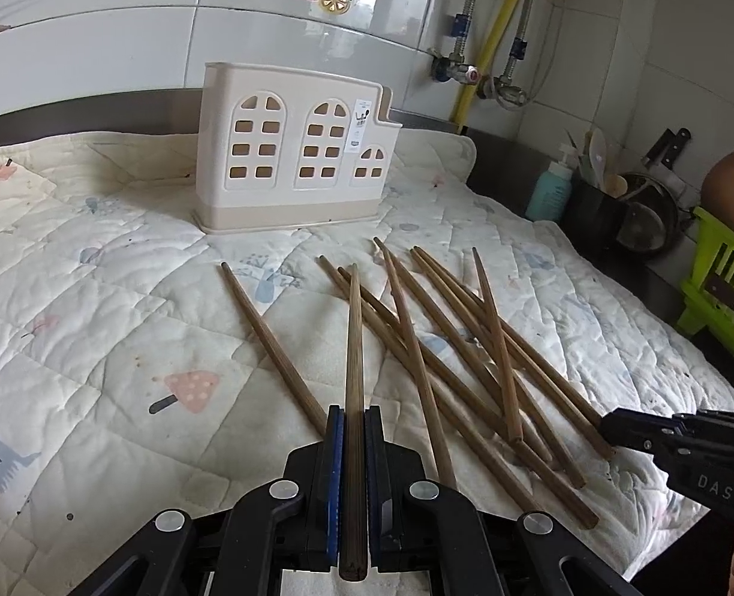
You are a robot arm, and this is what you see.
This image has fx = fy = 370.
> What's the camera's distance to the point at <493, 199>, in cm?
Along the camera's viewing axis, the point at <493, 199> is 62.0 cm out.
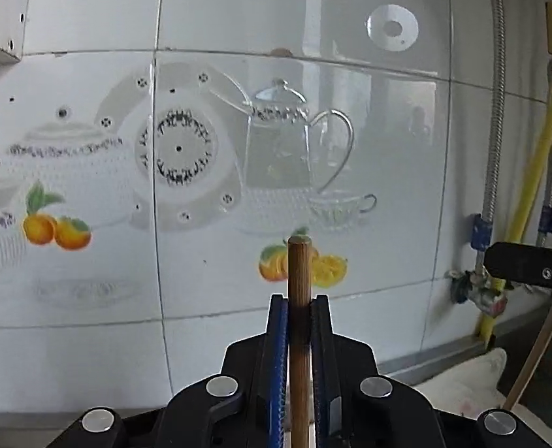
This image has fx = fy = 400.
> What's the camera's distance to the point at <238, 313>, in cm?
Along the camera's viewing axis, the point at <238, 313> is 40.4 cm out.
